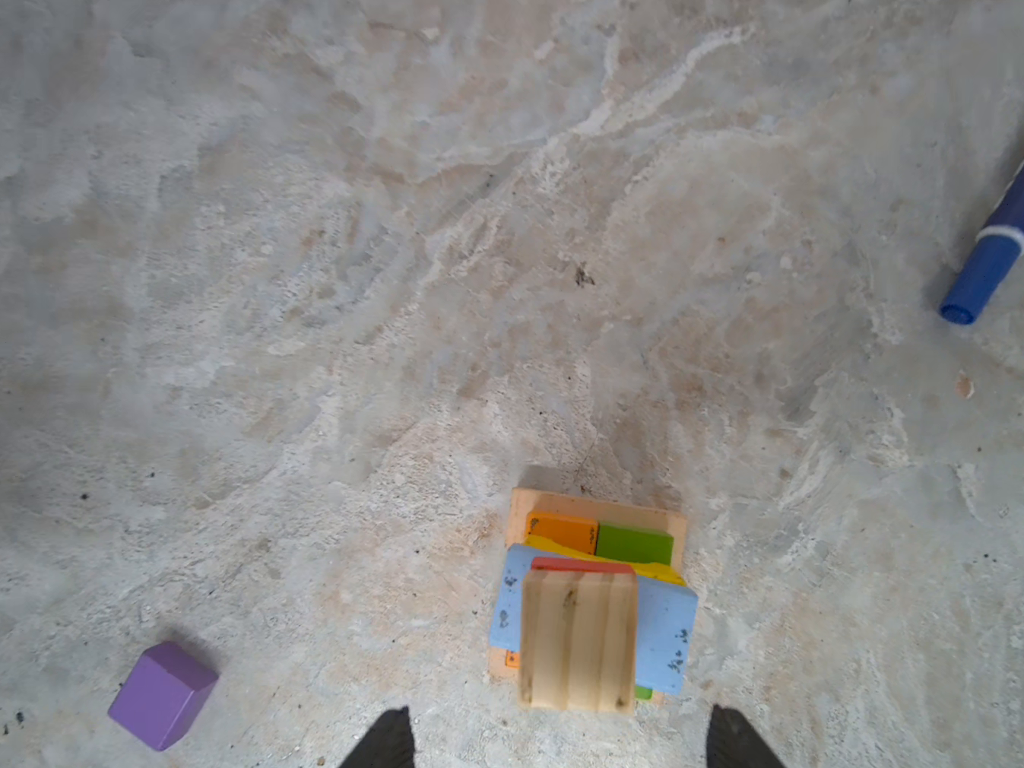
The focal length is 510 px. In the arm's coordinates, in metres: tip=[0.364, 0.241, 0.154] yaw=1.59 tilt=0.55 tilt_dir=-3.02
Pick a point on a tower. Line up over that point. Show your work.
Tower: at (578, 639)
Spot straight below the gripper: (559, 675)
Gap right in the image ~ 0.005 m
Gap up in the image ~ 0.008 m
Image right, in the arm's axes = (cos(yaw), sin(yaw)) = (cos(1.59), sin(1.59)) = (-0.019, 1.000)
Image up, in the arm's axes = (-sin(yaw), cos(yaw)) = (-1.000, -0.019)
Move = gap right * image right + gap up * image up = 0.005 * (-0.019, 1.000) + 0.008 * (-1.000, -0.019) = (-0.008, 0.005) m
Goal = tip + move = (0.364, 0.241) + (-0.008, 0.005) = (0.356, 0.246) m
Length of the move = sqrt((-0.008)**2 + 0.005**2) = 0.009 m
Lined up to begin with (within 0.02 m)? 0.009 < 0.02, so yes
